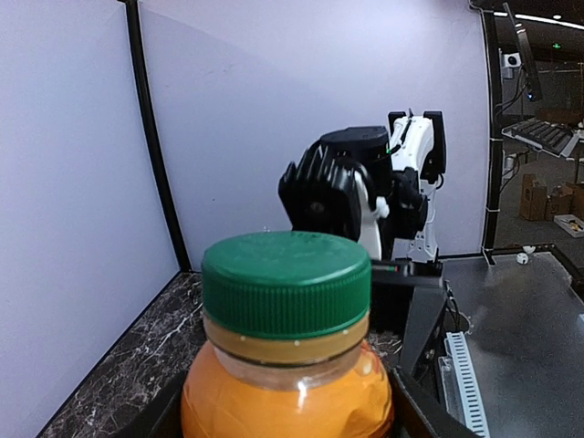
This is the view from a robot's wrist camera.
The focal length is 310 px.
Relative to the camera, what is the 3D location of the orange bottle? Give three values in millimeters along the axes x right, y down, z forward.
(0, 31, 61)
